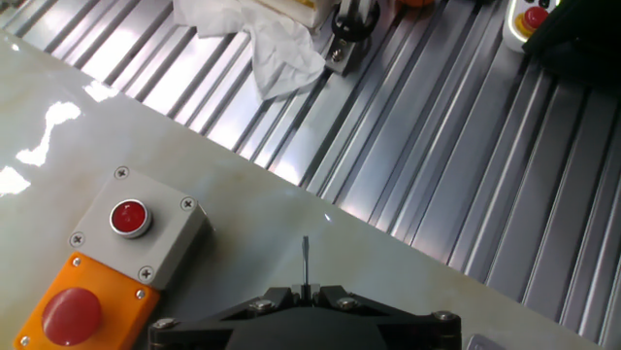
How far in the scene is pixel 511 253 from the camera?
17.25 inches

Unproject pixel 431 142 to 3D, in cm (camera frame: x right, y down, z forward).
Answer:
(12.8, -3.1, 47.7)

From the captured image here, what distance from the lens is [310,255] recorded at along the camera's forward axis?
0.419m

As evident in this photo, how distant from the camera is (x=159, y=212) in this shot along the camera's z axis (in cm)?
34.1

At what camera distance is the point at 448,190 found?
0.458m

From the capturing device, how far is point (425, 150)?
472mm

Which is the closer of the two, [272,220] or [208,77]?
[272,220]

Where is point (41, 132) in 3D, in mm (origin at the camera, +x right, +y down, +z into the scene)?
(-273, -39, 442)

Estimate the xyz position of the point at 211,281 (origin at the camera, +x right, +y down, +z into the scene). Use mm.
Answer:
(-94, 101, 405)

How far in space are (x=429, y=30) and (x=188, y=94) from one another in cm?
29.3

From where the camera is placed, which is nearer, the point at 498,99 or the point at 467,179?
the point at 467,179

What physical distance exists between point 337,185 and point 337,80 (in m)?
0.125

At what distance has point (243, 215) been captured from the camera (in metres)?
0.428

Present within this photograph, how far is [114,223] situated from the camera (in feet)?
1.062

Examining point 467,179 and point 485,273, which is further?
point 467,179

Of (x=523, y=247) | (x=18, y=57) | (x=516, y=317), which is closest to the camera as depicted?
(x=516, y=317)

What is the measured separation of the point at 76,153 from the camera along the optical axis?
0.438m

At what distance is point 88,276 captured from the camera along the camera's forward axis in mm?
338

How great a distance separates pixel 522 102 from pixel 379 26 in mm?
186

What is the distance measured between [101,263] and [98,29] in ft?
0.943

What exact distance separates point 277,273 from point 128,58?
0.285 m

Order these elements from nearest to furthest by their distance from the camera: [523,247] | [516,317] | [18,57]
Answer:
[516,317], [523,247], [18,57]

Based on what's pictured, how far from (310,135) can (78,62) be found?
0.262m
